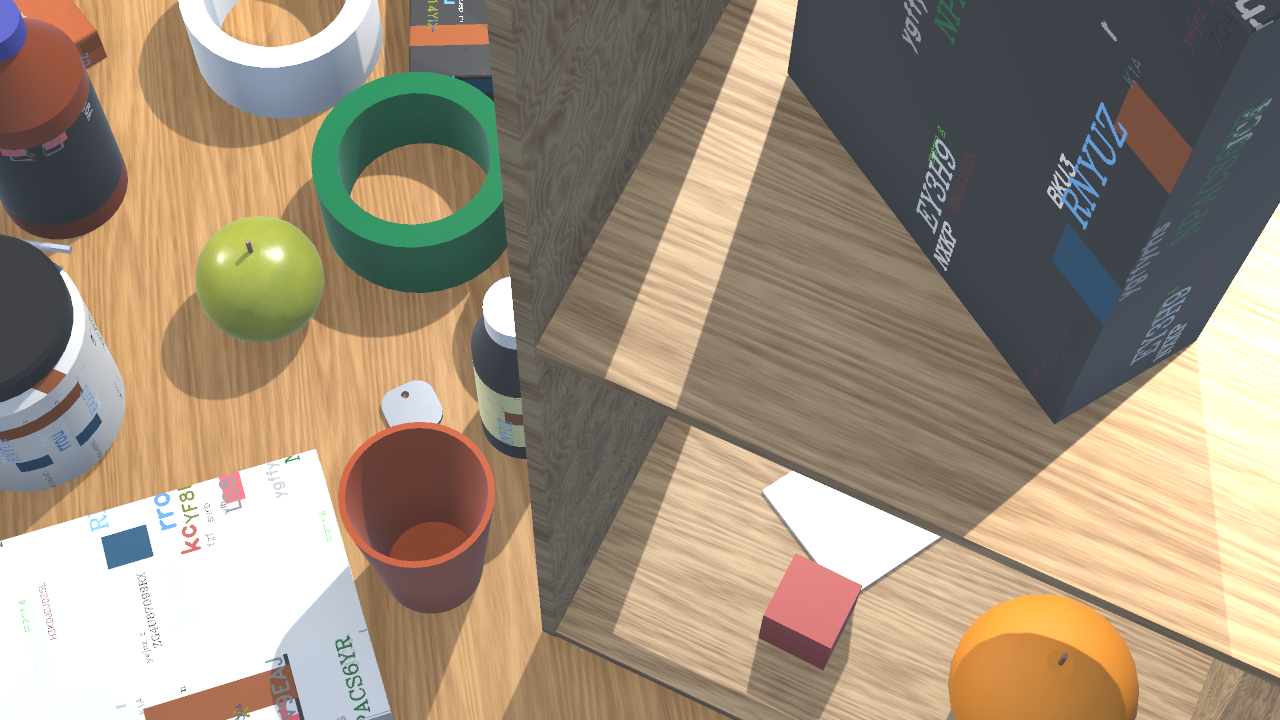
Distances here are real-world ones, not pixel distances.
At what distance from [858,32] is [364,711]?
16.68 inches

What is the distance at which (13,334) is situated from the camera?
2.903 ft

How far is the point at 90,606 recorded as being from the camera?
93.0cm

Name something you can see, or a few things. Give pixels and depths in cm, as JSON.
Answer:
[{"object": "cup", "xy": [420, 512], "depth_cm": 95.4}, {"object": "block", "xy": [809, 611], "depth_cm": 90.9}]

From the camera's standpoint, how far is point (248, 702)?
91.1 centimetres

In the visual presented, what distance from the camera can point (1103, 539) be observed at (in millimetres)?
638

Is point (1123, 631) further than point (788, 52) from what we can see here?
Yes

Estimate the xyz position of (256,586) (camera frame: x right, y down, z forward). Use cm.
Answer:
(-17.8, 10.5, 93.5)

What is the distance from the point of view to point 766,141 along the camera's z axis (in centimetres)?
69.9

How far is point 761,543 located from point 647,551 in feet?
0.179

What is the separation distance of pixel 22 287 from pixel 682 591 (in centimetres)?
33.1

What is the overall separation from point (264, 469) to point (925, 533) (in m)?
0.317

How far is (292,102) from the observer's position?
3.451ft

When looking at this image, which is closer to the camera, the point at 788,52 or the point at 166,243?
the point at 788,52

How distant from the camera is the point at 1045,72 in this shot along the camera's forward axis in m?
0.547

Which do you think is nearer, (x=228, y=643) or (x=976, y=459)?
(x=976, y=459)

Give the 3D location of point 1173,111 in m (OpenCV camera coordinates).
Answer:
(0.132, -0.062, 0.499)

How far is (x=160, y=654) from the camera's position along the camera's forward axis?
3.019 ft
